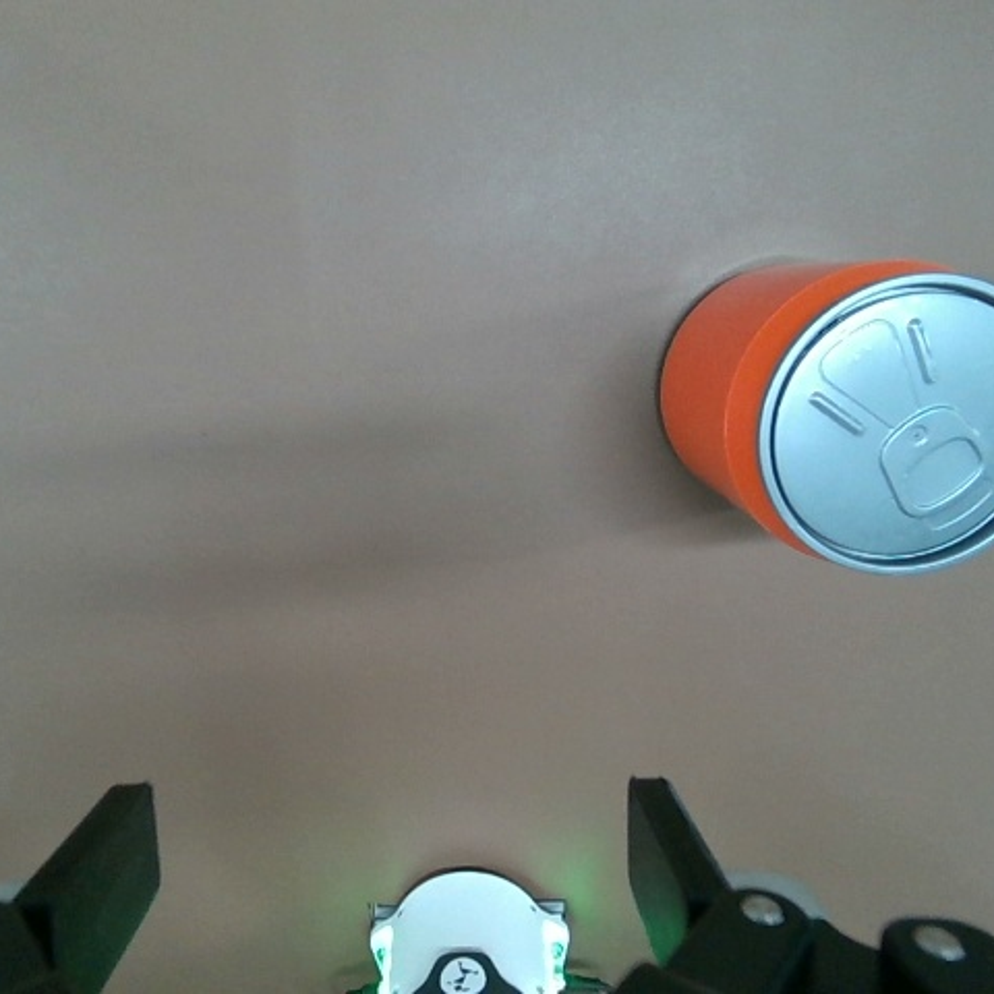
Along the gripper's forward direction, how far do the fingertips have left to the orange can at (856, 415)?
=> 265 mm
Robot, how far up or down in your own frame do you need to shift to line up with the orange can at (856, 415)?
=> Up 74 mm
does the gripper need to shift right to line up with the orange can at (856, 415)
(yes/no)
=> Yes
